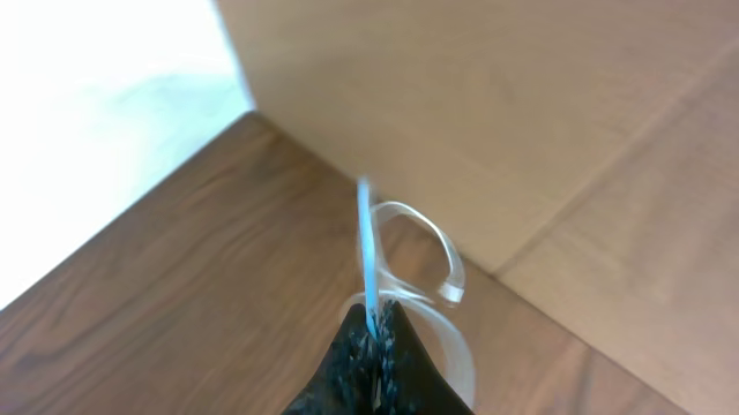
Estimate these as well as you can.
depth of pixel <218, 183>
Answer: The camera is separated from pixel <218, 183> by 50.6 cm.
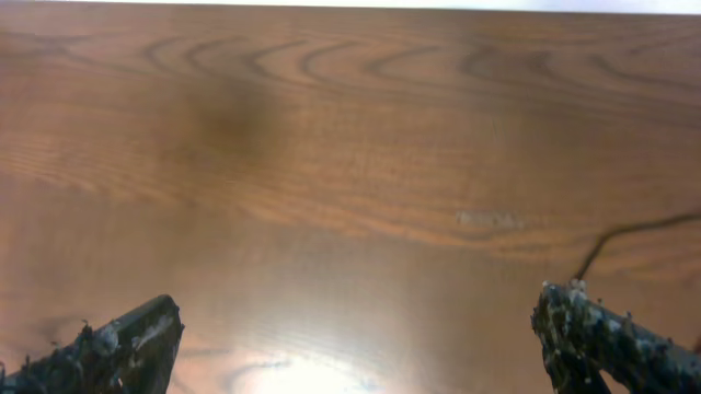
depth of pixel <427, 146>
Answer: The camera is separated from pixel <427, 146> by 49.0 cm.
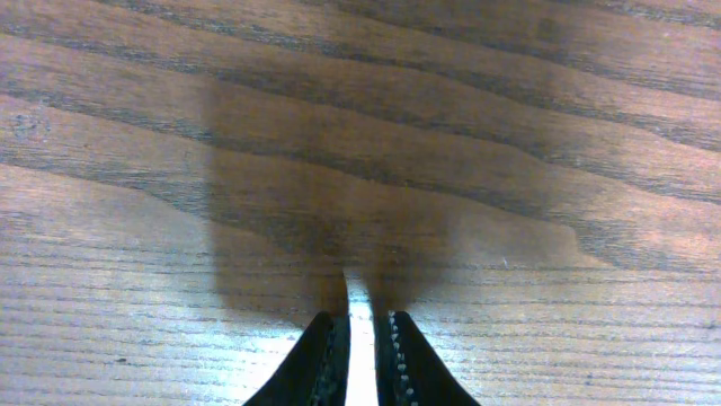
depth of pixel <337, 68>
Answer: The camera is separated from pixel <337, 68> by 8.2 cm.
